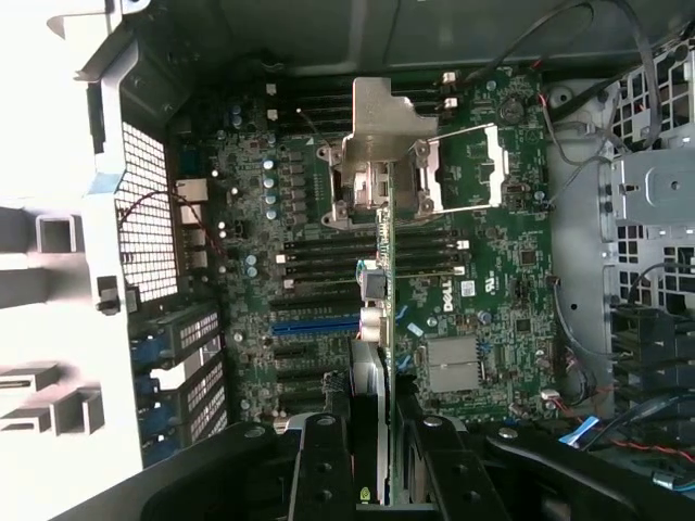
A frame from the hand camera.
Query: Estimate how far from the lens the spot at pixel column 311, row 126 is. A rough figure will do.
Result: 36cm
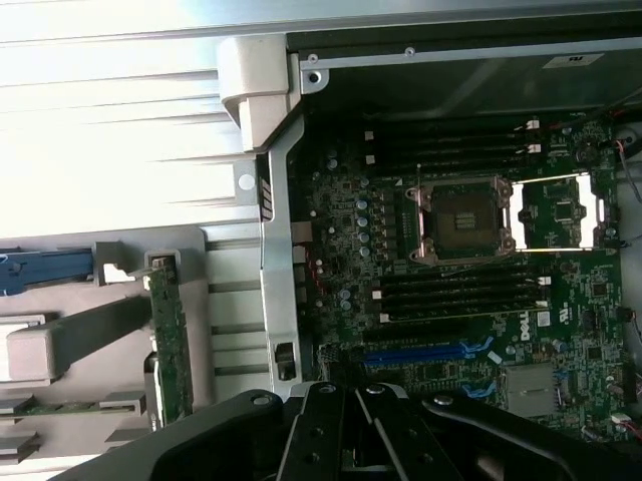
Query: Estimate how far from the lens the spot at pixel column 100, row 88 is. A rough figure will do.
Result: 37cm
